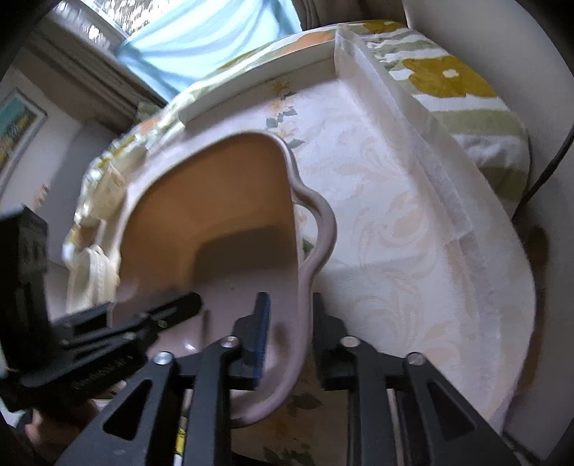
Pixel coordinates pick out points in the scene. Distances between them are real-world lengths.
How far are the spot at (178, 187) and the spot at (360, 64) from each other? 189 millimeters
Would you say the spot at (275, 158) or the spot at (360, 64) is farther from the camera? the spot at (360, 64)
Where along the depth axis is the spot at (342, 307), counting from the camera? 121 millimeters
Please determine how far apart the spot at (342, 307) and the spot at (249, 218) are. 89 millimeters
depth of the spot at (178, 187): 147 millimeters
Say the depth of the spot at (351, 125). 163 millimeters
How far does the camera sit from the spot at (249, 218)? 158 millimeters
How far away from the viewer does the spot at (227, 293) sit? 151 millimeters
